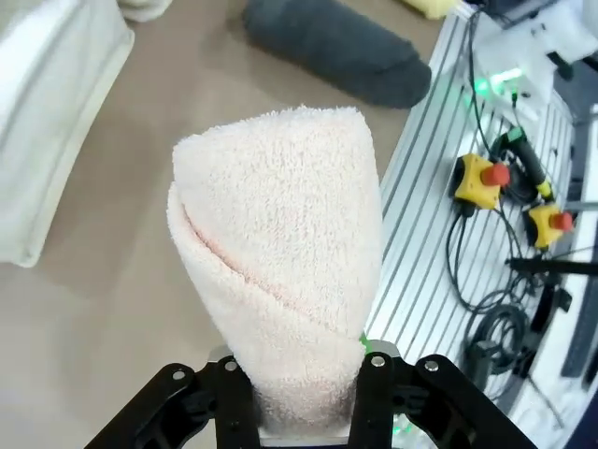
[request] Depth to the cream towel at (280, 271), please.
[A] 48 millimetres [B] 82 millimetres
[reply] B
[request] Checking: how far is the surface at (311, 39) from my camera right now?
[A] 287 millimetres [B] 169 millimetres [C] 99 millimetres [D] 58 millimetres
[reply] A
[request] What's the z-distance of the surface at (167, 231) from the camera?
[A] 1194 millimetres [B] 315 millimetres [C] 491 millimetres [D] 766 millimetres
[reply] B
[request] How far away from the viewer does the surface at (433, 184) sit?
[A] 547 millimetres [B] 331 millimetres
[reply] A
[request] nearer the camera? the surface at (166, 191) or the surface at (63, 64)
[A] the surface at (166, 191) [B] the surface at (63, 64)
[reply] B
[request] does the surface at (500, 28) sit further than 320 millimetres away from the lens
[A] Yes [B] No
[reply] A
